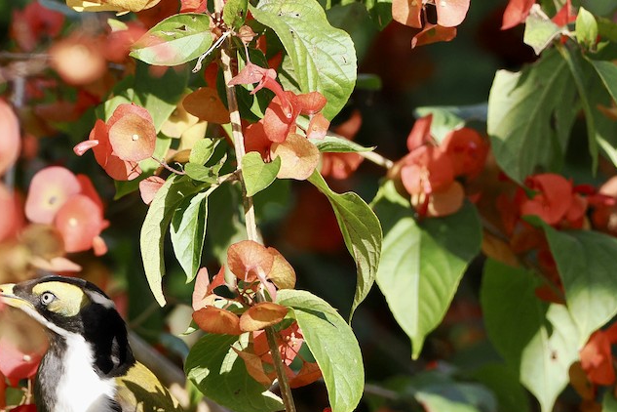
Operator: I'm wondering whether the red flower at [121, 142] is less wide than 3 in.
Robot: yes
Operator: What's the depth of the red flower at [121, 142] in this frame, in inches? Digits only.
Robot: 30.6
